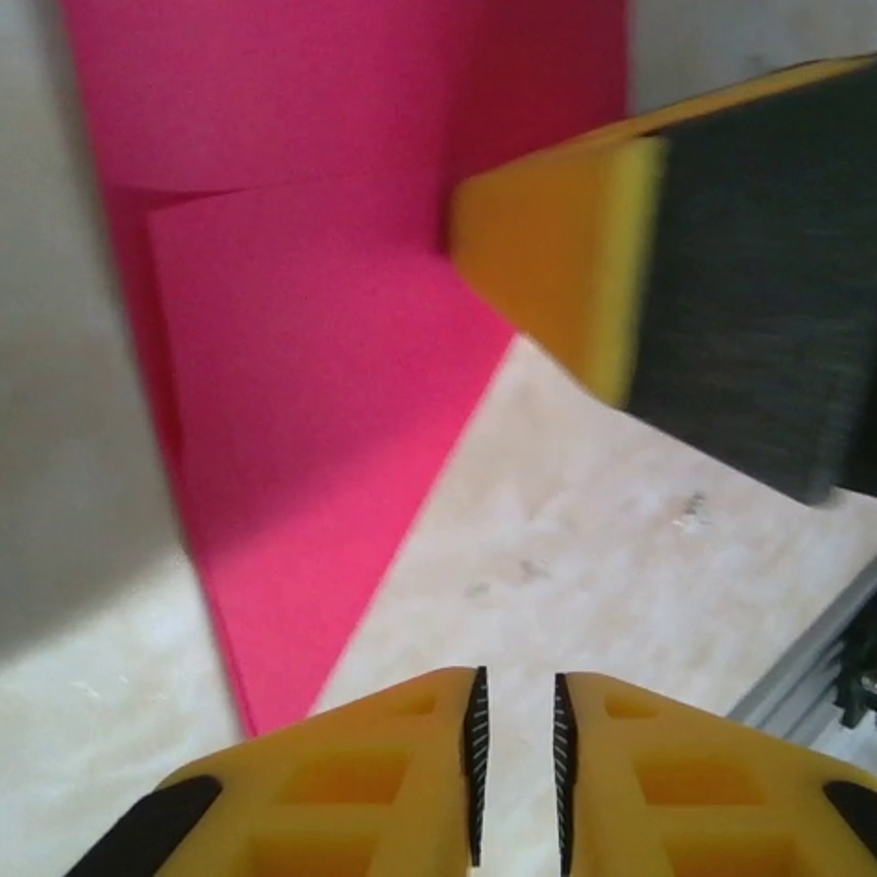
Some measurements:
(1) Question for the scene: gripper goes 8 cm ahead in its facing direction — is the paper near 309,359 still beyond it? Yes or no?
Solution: no
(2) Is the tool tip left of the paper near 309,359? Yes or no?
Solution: no
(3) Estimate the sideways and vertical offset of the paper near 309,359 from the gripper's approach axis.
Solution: left by 3.3 cm, up by 3.4 cm
